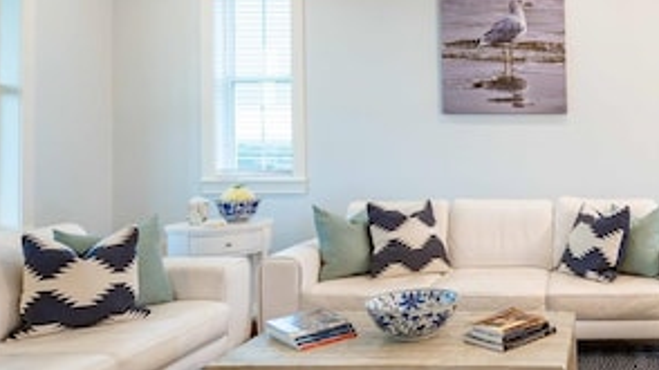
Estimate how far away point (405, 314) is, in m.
2.61
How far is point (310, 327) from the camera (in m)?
2.67
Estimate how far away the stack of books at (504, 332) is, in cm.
257.6
